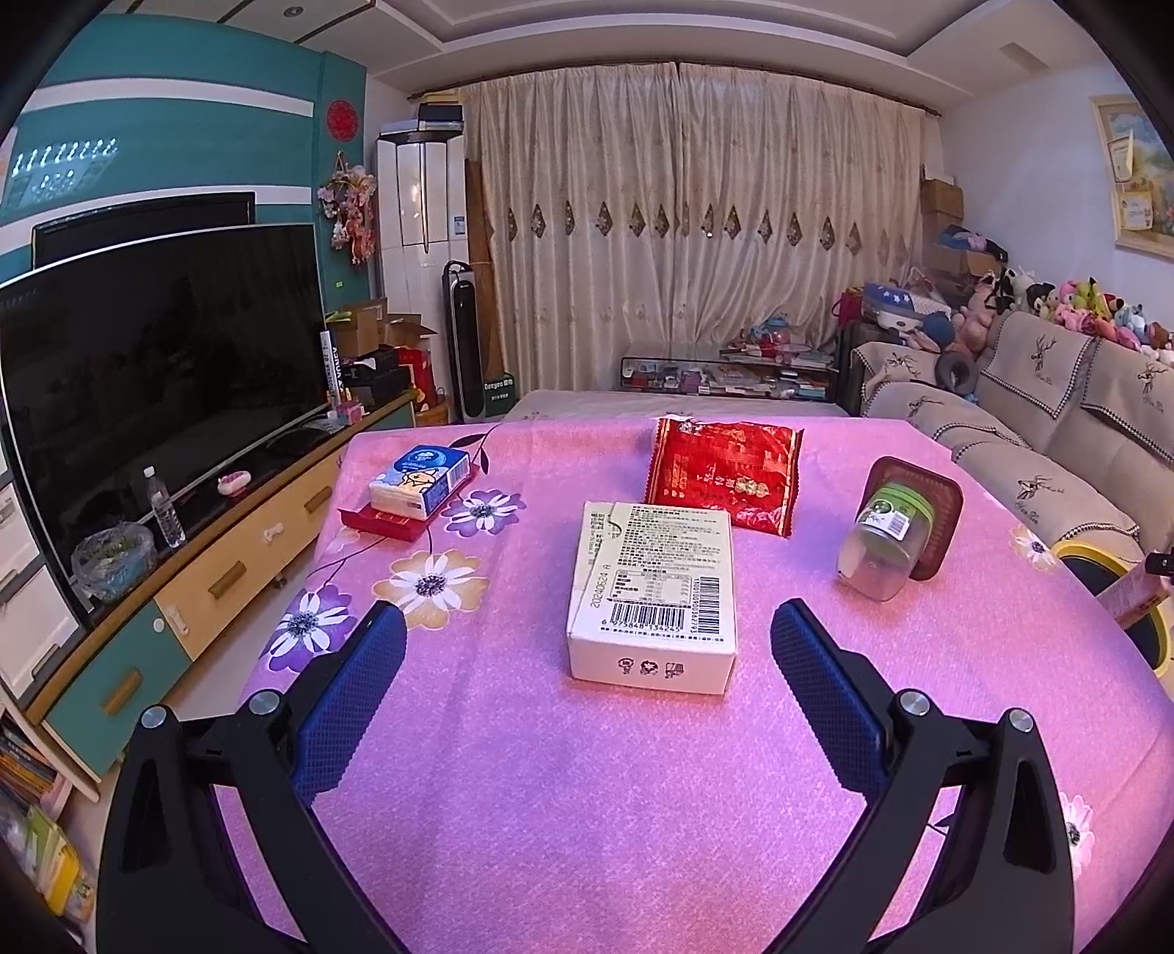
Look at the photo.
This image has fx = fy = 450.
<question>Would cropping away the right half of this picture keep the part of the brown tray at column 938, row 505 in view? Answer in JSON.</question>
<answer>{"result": "no"}</answer>
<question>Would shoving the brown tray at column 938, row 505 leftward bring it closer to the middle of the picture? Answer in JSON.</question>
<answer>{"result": "yes"}</answer>
